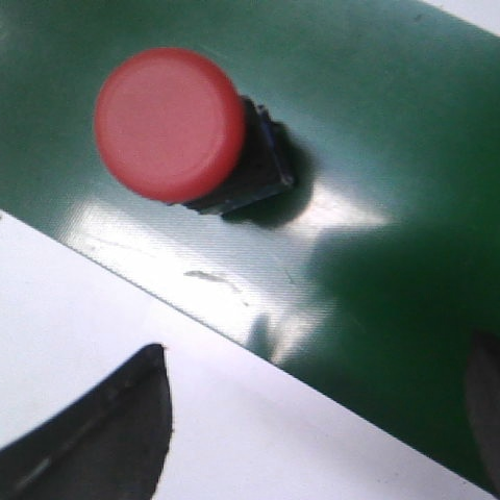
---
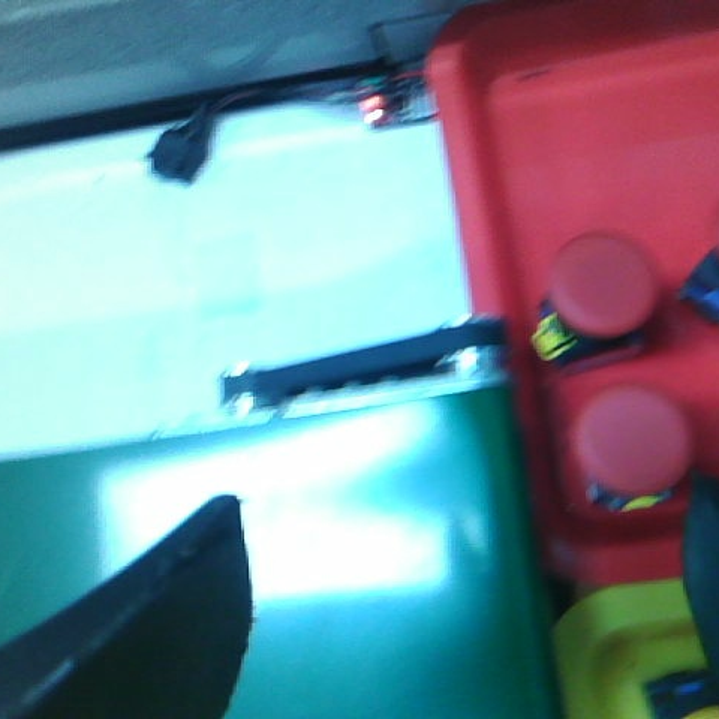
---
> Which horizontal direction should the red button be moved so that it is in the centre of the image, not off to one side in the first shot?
Right.
